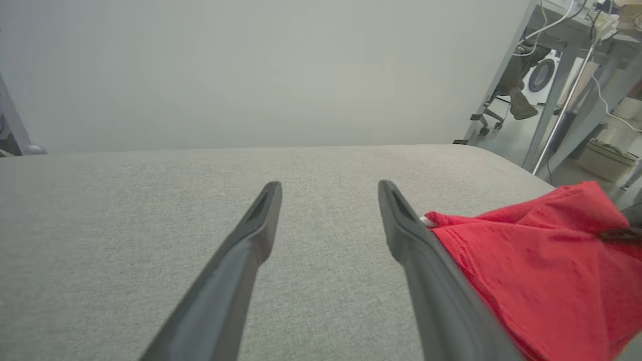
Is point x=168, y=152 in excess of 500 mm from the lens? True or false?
false
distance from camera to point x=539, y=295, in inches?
8.7
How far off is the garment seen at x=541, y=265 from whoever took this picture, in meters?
0.236
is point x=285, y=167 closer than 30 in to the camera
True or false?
true
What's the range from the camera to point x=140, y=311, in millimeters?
172
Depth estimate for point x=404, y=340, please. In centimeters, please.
18.6
